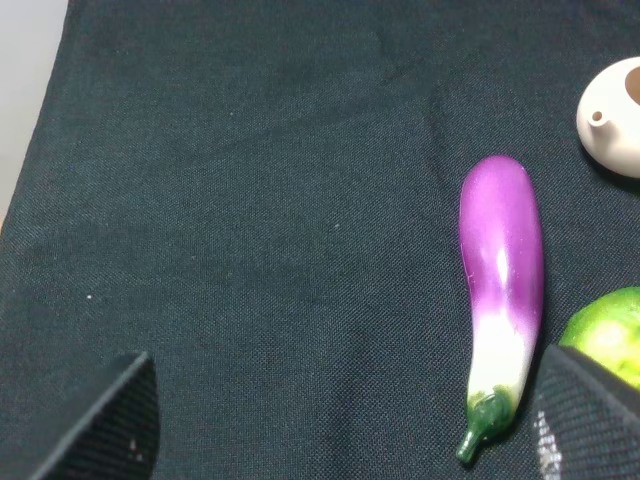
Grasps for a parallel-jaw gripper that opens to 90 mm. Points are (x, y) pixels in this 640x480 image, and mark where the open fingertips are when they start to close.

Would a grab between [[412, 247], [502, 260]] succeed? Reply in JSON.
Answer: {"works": false, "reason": "finger_hits_object"}

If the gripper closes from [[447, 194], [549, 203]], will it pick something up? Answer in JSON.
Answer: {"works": false, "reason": "off_balance"}

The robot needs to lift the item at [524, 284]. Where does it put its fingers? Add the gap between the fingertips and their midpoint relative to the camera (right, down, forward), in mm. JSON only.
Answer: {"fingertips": [[446, 293], [558, 305]], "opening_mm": 68, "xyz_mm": [113, 39, 378]}

